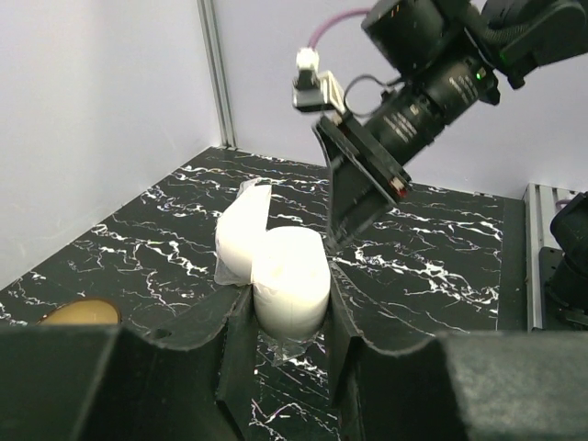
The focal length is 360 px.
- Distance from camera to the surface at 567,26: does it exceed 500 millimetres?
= No.
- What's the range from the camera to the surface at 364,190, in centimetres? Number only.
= 31.9
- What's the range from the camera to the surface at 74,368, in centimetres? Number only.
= 3.2
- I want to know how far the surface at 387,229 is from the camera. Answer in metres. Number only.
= 0.635
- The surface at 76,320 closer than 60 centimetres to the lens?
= Yes.
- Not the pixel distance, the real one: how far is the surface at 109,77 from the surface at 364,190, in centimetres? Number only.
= 57.2
